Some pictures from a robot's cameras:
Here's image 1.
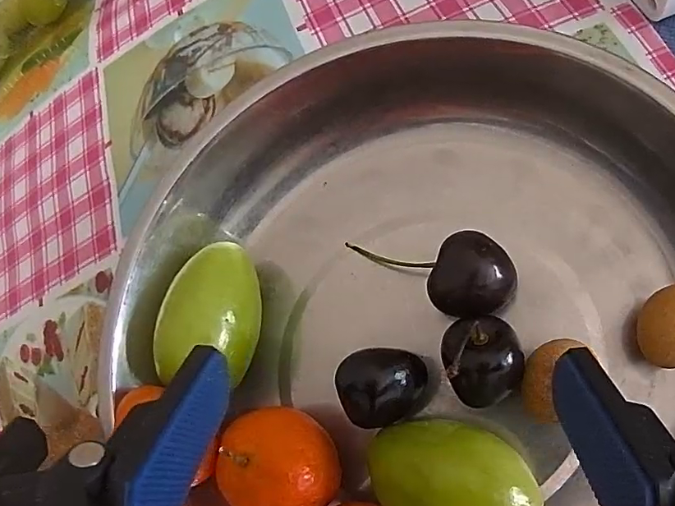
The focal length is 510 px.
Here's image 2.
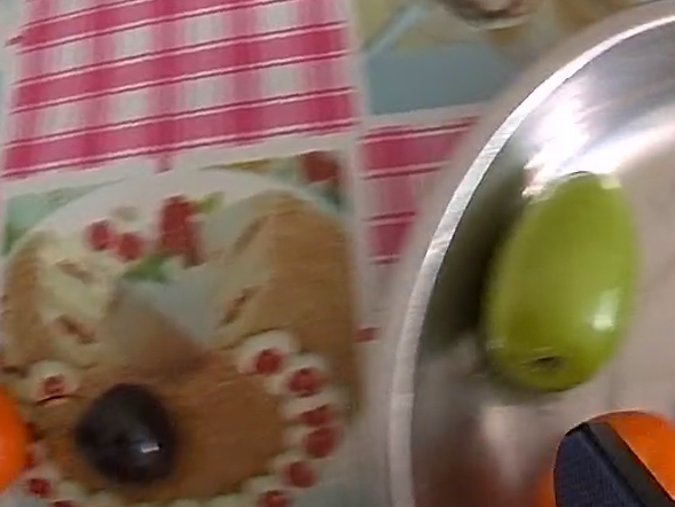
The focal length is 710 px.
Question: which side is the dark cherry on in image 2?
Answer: Left

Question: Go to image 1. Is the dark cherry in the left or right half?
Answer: Right

